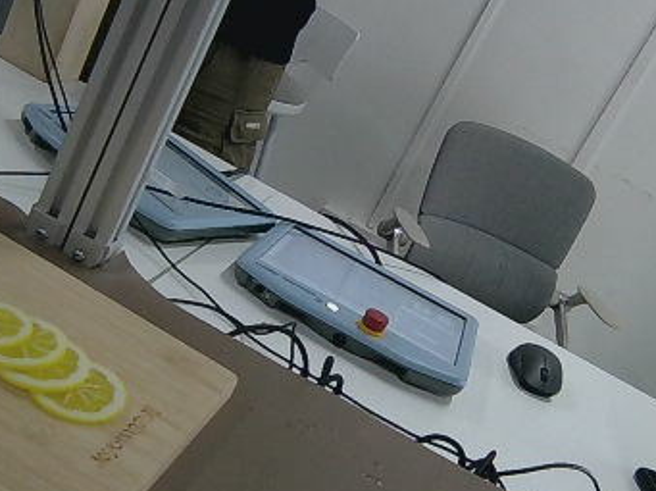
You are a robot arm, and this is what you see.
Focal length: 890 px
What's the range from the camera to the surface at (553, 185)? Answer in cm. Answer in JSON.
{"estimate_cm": 214.5}
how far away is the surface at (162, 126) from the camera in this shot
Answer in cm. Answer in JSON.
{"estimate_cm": 63.5}
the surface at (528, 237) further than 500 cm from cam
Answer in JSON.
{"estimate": false}
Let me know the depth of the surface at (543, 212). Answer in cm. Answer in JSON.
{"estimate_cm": 216.9}
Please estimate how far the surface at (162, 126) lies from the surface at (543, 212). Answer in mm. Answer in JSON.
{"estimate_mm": 1665}
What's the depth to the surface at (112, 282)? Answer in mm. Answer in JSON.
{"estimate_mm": 659}
